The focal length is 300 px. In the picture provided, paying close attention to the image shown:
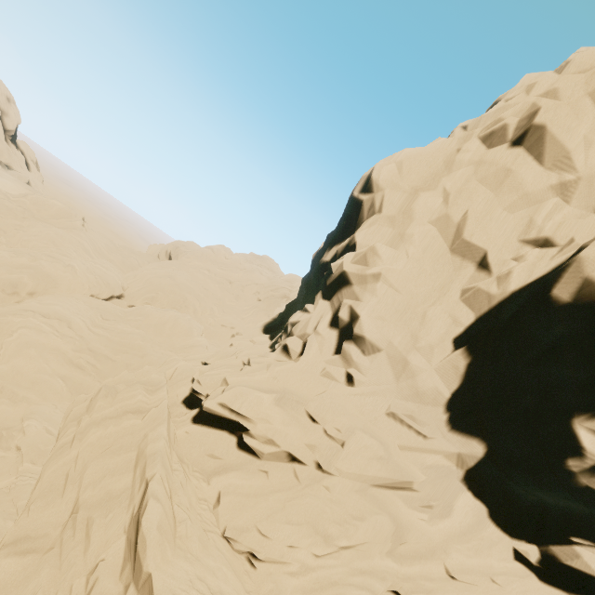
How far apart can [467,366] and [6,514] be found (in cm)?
2679

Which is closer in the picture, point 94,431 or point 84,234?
point 94,431

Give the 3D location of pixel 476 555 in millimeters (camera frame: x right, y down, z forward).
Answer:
(7308, 10535, 12148)

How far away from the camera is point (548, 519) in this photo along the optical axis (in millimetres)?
11906

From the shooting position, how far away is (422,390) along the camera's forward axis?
11.4 meters

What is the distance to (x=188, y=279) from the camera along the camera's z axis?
141 feet

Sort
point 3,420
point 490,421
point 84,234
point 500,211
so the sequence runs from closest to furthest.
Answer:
point 500,211 < point 490,421 < point 3,420 < point 84,234

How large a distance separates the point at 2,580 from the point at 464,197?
19.3m

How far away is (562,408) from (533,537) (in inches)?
264

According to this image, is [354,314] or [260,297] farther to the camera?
[260,297]

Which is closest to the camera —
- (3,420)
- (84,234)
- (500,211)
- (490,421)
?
(500,211)

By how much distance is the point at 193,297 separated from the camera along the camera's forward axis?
41156 millimetres

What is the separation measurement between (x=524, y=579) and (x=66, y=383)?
105 ft

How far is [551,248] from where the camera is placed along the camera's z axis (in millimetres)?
9773

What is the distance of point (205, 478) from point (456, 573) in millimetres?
10377

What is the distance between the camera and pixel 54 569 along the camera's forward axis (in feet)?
28.9

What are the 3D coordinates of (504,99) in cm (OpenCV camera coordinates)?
(800, -764, 1150)

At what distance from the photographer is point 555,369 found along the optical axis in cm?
948

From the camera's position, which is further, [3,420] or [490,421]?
[3,420]

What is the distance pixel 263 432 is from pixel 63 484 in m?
7.27

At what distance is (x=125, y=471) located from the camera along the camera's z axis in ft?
32.5

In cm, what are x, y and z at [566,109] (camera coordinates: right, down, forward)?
(867, -607, 959)

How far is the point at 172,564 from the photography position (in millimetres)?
7402
